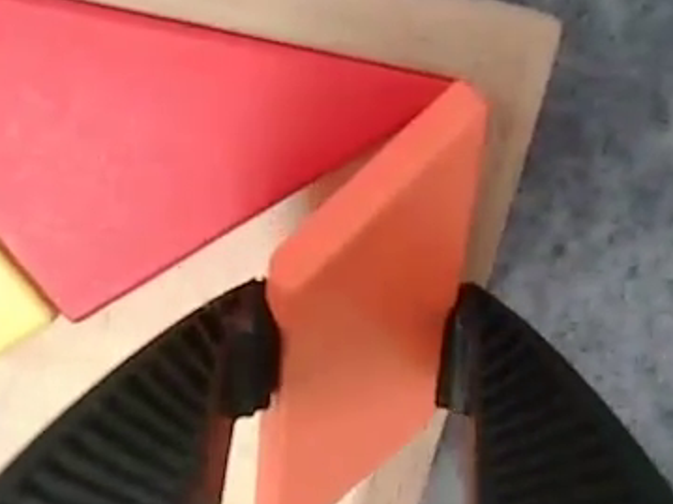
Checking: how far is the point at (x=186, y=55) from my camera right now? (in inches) The camera is 4.5 in from the point at (x=186, y=55).
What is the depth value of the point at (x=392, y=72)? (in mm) Roughly 114 mm.
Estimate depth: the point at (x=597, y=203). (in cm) Roughly 13.2 cm from the viewpoint.
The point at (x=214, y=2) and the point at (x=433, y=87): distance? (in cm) Around 3.2 cm.
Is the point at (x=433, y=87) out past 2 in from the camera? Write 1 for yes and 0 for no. 1
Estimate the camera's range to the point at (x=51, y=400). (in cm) Depth: 15.1 cm.
